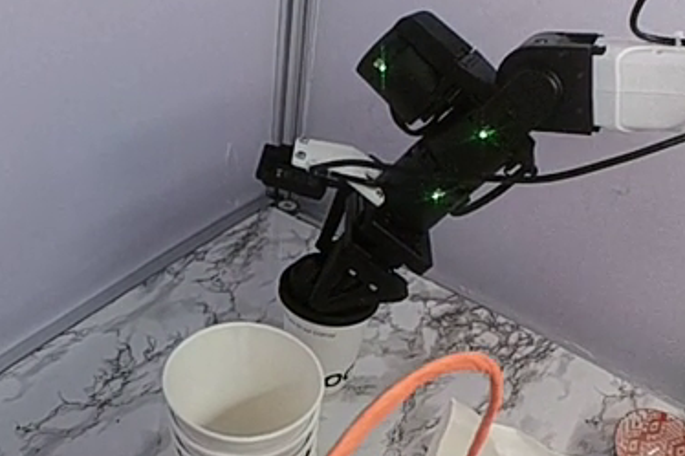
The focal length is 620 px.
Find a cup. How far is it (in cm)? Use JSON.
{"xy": [240, 381], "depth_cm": 38.2}
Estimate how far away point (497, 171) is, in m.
0.409
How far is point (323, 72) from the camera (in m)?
0.779
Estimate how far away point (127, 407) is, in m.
0.568
